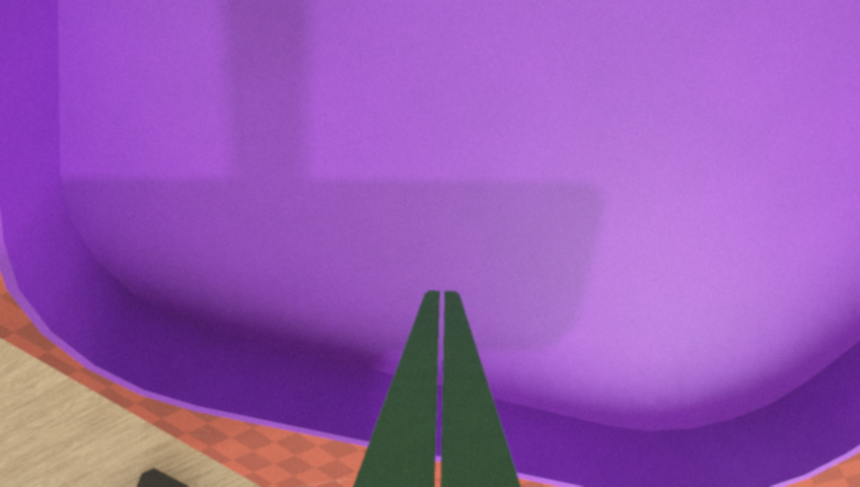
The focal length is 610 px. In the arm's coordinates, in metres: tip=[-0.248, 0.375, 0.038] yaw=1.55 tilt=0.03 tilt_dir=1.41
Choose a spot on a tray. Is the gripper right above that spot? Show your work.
Tray: at (475, 168)
Where the gripper would land: (440, 173)
Gap right in the image ≈ 0.009 m
Gap up in the image ≈ 0.001 m
Image right, in the arm's axes = (cos(yaw), sin(yaw)) = (cos(1.55), sin(1.55)) = (0.021, 1.000)
Image up, in the arm's axes = (-sin(yaw), cos(yaw)) = (-1.000, 0.021)
Move = gap right × image right + gap up × image up = 0.009 × (0.021, 1.000) + 0.001 × (-1.000, 0.021) = (-0.001, 0.009) m
Target = tip + move = (-0.248, 0.375) + (-0.001, 0.009) = (-0.249, 0.384) m
Distance to move = √((-0.001)² + 0.009²) = 0.009 m
Lined up (within 0.02 m)? 0.009 < 0.02, so yes
